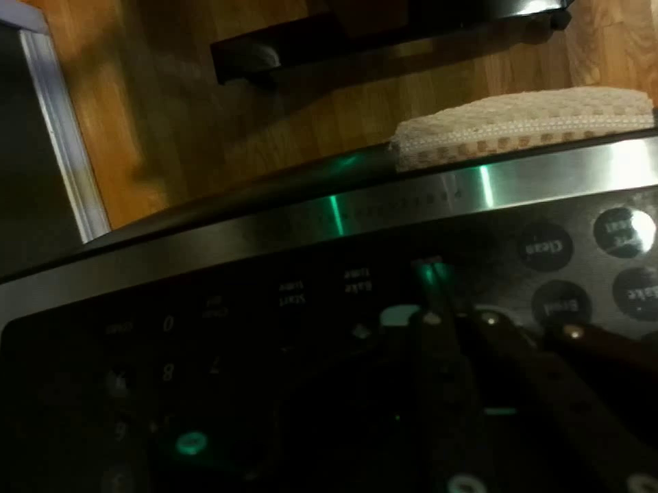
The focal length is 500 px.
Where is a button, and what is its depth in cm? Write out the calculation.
Location: (624, 228)
Edge pixels: (624, 207), (624, 257)
Size in the image = 257 − 207 = 50 px
Physical size ≈ 1.8 cm
Distance = focal length × physical size / size in the image = 500 × 1.8 / 50 = 18.0 cm
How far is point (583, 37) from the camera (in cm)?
94.6
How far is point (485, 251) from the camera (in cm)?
17.9
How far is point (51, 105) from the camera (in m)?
1.073
